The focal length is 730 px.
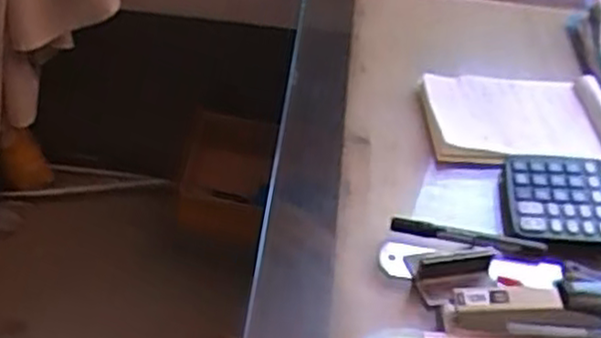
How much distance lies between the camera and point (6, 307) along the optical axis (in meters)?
1.53

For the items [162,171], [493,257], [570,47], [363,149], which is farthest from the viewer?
[162,171]

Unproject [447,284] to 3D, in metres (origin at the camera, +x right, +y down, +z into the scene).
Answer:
(0.131, 0.105, 0.670)

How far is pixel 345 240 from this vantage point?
0.71 meters

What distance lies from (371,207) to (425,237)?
0.235ft

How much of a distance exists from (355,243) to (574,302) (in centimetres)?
19.7

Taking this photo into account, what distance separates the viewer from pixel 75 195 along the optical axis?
5.845ft

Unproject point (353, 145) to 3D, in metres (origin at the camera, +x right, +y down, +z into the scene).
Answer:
(0.060, -0.026, 0.848)

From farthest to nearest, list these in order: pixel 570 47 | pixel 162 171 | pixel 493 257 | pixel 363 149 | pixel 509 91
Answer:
pixel 162 171 > pixel 570 47 > pixel 509 91 > pixel 363 149 > pixel 493 257

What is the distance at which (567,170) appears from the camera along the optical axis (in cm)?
80.7

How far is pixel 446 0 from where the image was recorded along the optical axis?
123.1cm

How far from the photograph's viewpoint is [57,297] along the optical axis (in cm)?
157.8

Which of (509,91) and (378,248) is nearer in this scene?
(378,248)

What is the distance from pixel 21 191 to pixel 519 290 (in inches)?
55.12

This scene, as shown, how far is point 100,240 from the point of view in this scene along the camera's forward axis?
1693 millimetres

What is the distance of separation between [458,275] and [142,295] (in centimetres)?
107.1

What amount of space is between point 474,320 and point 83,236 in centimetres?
126.6

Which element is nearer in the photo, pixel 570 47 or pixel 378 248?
pixel 378 248

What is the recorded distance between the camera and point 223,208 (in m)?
1.57

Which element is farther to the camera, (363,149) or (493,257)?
(363,149)

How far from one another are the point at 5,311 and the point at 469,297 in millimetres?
1219

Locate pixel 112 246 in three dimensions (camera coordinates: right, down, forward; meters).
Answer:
(-0.447, 0.184, 1.691)

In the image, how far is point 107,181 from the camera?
5.866ft
